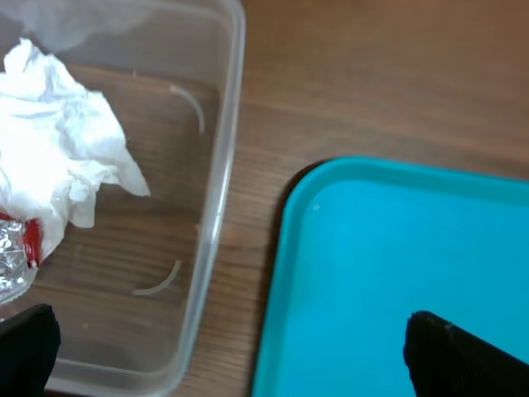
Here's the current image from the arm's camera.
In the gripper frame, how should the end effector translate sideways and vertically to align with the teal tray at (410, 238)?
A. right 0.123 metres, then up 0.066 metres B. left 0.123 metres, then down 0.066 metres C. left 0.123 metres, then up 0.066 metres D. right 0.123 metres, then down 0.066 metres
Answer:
D. right 0.123 metres, then down 0.066 metres
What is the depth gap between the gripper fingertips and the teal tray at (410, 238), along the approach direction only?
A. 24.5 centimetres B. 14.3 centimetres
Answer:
B. 14.3 centimetres
